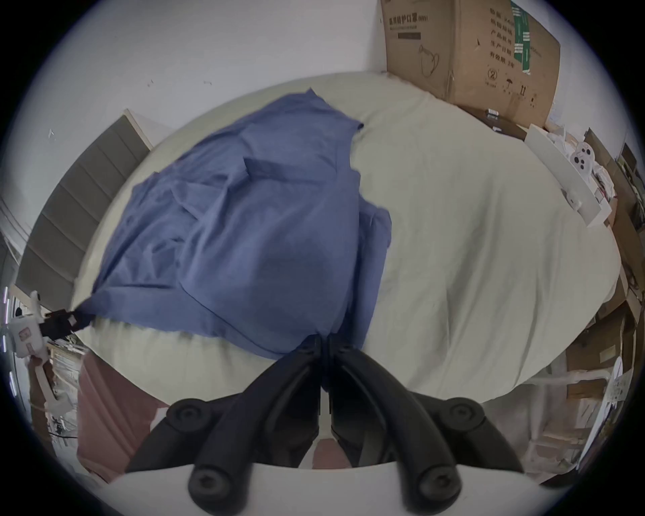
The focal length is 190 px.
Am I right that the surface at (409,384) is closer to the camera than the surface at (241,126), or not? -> yep
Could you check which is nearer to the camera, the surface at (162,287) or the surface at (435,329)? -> the surface at (435,329)
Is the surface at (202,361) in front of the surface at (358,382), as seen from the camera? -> nope
